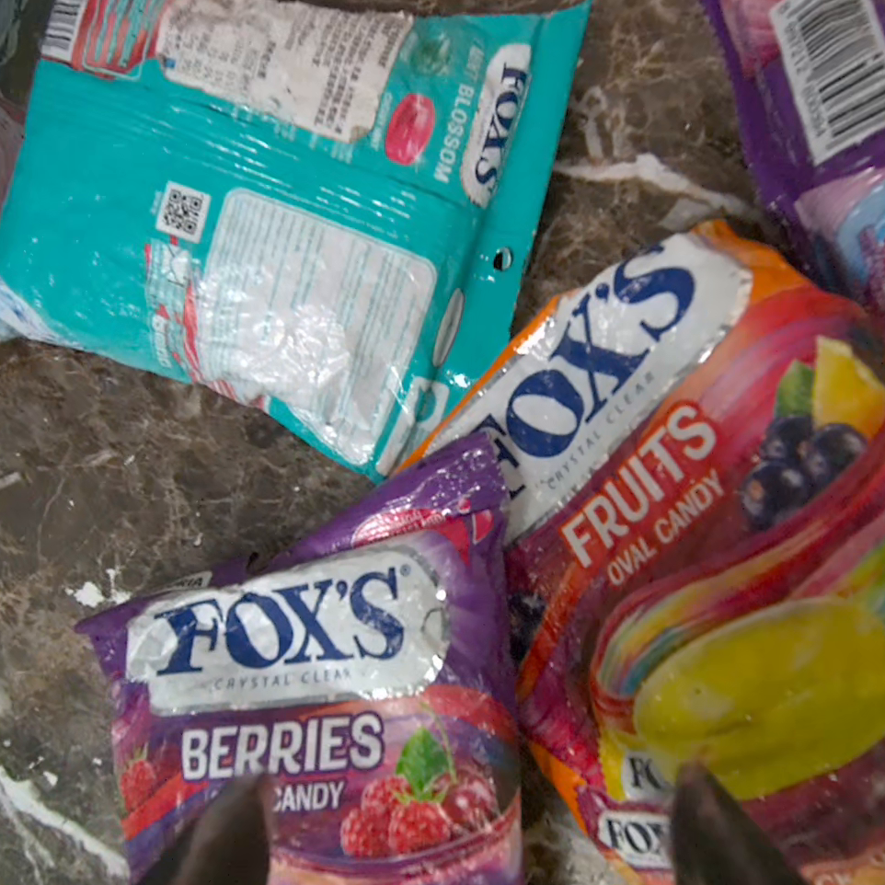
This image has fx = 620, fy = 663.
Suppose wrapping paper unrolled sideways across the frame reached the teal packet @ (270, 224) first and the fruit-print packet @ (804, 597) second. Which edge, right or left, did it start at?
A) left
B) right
A)
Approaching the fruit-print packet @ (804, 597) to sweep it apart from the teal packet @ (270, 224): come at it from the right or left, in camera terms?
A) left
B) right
A)
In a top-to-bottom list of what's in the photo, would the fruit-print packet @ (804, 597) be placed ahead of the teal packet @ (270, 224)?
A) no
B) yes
A)
